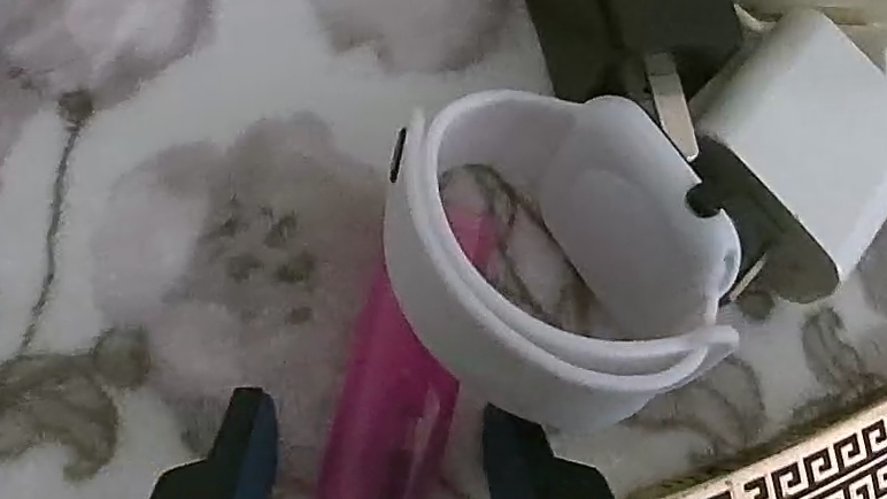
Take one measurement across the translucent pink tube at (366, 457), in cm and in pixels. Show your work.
Actual span: about 1.9 cm
Edge pixels: (326, 447), (436, 475)
Span in the image = sqrt((436 - 326)^2 + (475 - 447)^2) = 114 px
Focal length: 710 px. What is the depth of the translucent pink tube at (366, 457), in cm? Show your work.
Depth = focal length * actual span / span in the image = 710 * 1.9 / 114 = 11.8 cm
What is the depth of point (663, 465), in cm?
11.8
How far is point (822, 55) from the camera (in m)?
0.106
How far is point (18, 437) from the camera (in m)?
0.127
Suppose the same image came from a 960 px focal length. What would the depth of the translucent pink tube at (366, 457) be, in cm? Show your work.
Depth = focal length * actual span / span in the image = 960 * 1.9 / 114 = 16.0 cm
